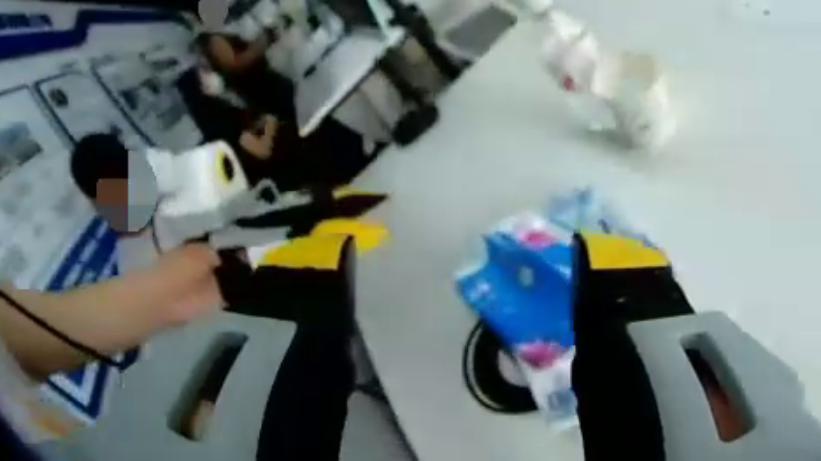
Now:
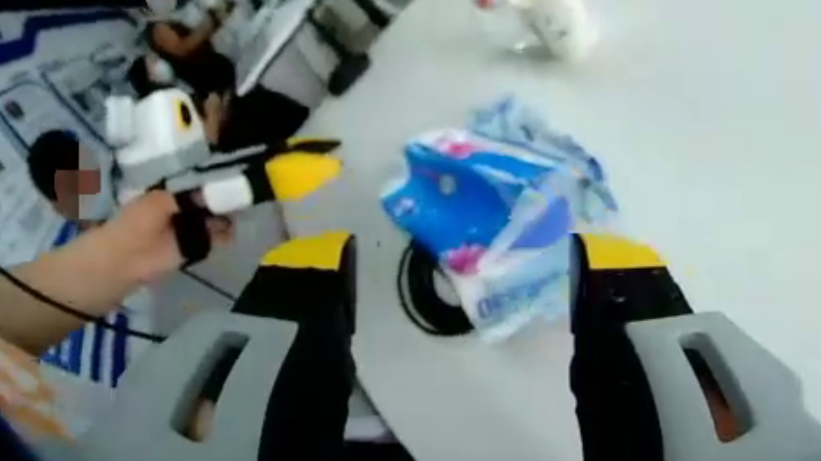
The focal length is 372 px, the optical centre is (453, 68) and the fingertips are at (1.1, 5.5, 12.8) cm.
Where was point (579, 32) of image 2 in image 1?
[661, 124]
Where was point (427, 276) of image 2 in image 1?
[494, 357]
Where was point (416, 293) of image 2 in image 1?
[481, 373]
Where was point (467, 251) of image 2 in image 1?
[544, 347]
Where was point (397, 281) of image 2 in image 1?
[463, 360]
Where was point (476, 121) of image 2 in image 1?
[553, 209]
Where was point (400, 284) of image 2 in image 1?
[466, 363]
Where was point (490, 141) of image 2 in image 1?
[566, 232]
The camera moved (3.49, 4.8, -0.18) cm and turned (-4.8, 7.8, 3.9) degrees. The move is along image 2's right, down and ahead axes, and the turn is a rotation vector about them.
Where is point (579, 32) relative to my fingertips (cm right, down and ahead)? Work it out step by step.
In image 1: (661, 124)
Lens distortion: too large to triangulate
Estimated depth ≈ 33.8 cm
Right of the camera ≈ 12.0 cm
Down from the camera ≈ -3.4 cm
From the fingertips = (right, down, depth) - fingertips = (12.0, -3.4, 33.8) - (1.1, 5.5, 12.8) = (10.9, -8.9, 21.0) cm
Between the fingers? no
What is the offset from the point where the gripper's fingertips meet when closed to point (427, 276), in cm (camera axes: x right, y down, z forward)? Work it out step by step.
In image 1: (494, 357)
Lens distortion: too large to triangulate
Estimated depth ≈ 26.7 cm
Right of the camera ≈ -2.1 cm
Down from the camera ≈ 16.8 cm
From the fingertips = (right, down, depth) - fingertips = (-2.1, 16.8, 26.7) - (1.1, 5.5, 12.8) = (-3.2, 11.3, 13.9) cm
Between the fingers? no
